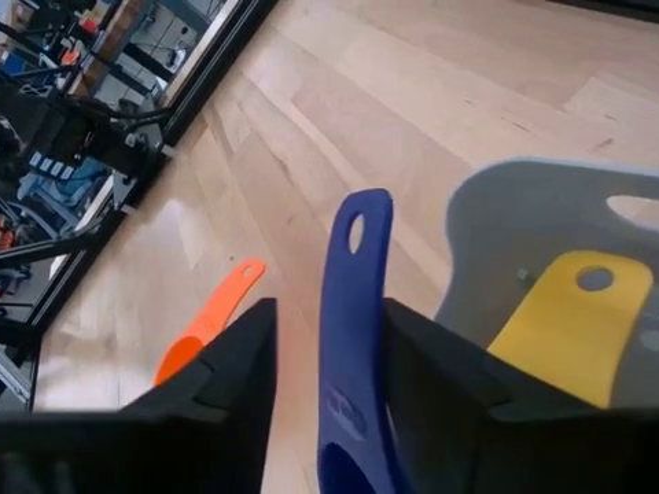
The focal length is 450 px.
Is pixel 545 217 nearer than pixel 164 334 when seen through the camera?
Yes

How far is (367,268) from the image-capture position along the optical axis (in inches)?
4.18

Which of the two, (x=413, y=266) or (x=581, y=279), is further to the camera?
(x=413, y=266)

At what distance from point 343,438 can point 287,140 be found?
339 millimetres

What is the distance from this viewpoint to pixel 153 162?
62.1 cm

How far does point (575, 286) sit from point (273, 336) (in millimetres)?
107

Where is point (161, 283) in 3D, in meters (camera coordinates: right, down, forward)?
(-0.188, 0.041, 0.477)

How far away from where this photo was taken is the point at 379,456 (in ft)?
0.32

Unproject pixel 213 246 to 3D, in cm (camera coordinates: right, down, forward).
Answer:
(-11.6, -0.1, 43.1)

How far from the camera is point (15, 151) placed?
0.28 metres

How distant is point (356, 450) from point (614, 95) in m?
0.21

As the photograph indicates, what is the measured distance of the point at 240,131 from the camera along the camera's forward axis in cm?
49.0

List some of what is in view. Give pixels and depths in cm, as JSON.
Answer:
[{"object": "yellow handle", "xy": [567, 309], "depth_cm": 14.3}]

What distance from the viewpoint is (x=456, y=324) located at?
0.575ft

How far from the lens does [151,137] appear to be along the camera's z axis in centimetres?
61.8

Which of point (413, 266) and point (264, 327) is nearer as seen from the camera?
point (264, 327)

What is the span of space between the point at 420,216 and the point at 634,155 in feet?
0.35

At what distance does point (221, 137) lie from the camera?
51.8 centimetres
